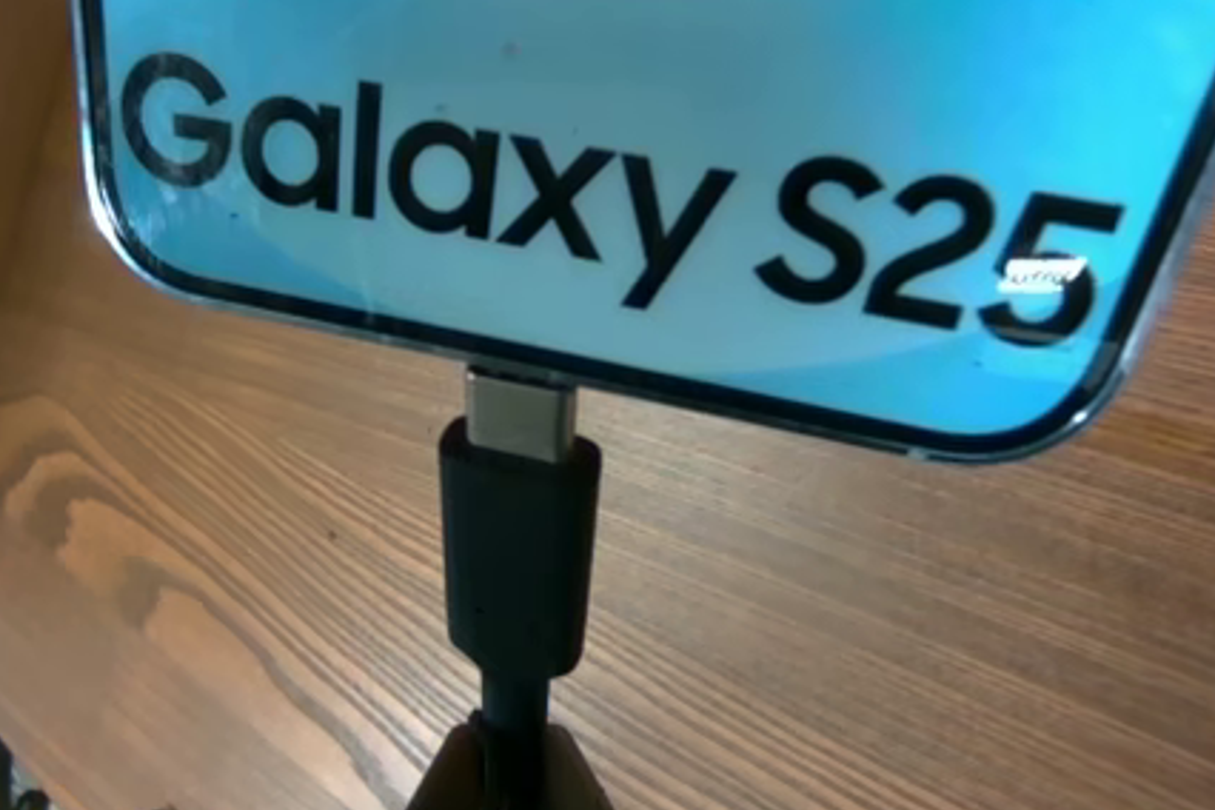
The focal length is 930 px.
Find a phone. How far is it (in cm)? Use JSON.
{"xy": [760, 169], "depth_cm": 5.3}
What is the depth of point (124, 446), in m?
0.616
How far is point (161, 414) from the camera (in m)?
0.596
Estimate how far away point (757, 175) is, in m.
0.053
